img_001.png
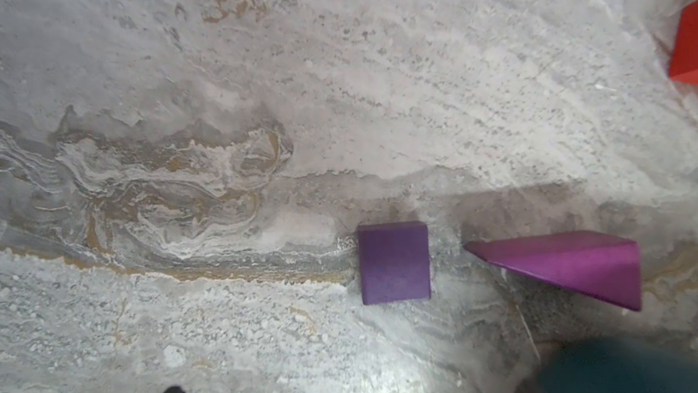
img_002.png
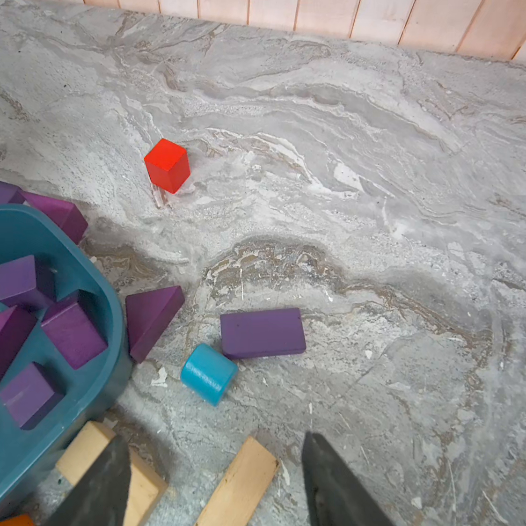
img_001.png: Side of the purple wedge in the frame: right.
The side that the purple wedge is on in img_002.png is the left.
